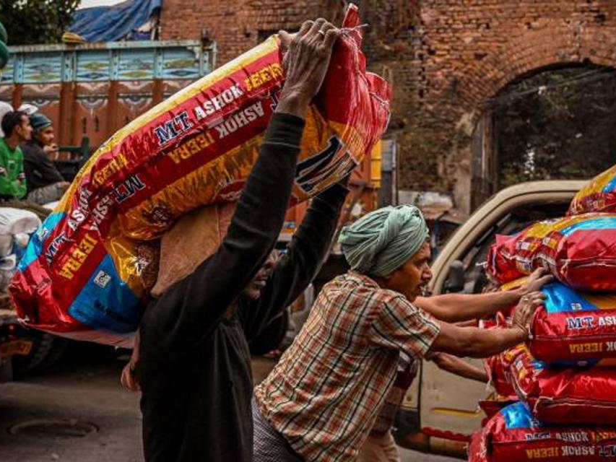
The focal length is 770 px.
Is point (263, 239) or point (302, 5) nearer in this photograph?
point (263, 239)

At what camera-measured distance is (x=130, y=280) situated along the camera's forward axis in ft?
5.02

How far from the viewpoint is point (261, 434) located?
2.23 metres

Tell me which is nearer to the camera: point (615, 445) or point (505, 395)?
point (615, 445)

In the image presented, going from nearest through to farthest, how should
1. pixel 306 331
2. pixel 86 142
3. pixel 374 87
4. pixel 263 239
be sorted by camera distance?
pixel 263 239, pixel 374 87, pixel 306 331, pixel 86 142

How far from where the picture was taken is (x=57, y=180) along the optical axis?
6559 millimetres

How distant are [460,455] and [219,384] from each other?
2.89m

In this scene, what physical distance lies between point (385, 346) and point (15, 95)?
1033 cm

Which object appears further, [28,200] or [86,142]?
[86,142]

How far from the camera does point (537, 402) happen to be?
8.37ft

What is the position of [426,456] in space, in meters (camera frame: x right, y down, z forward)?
(0.80, 1.52, 5.18)

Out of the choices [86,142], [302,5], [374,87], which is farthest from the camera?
[302,5]

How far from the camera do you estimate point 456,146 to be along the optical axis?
13.7 meters

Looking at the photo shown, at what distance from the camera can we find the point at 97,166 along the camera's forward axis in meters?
1.59

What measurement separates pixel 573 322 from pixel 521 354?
378 millimetres

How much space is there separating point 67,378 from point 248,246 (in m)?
6.44

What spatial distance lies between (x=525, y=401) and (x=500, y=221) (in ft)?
6.31

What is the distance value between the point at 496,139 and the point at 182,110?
72.0ft

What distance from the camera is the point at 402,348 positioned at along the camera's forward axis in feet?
6.99

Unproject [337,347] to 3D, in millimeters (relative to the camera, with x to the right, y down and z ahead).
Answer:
(85, 335, 2222)

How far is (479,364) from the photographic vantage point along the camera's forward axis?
4026mm

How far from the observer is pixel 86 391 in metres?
6.79

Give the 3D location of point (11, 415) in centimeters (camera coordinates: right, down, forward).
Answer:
(-224, 139, 586)
